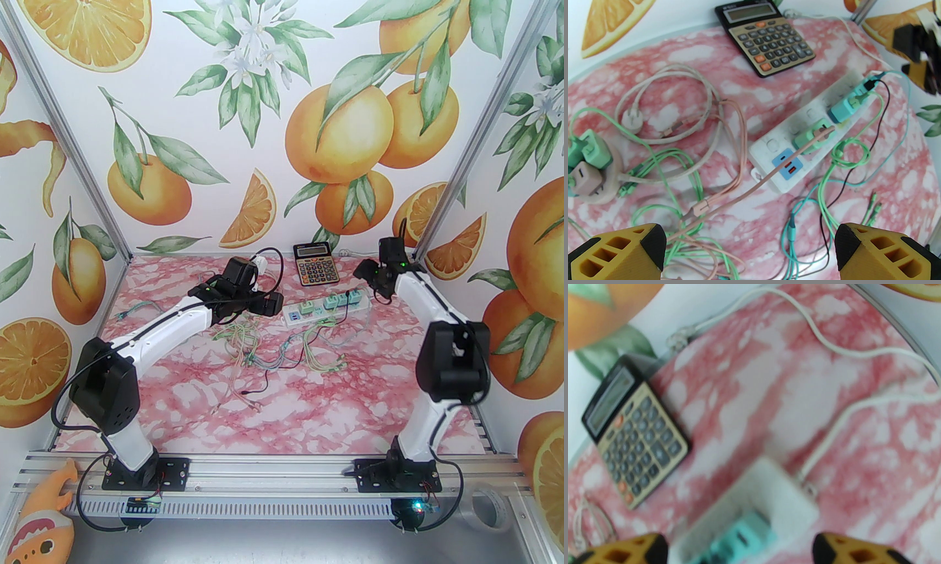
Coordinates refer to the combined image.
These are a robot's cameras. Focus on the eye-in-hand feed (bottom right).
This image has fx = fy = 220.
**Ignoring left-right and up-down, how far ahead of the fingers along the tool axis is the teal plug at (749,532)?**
0.05 m or so.

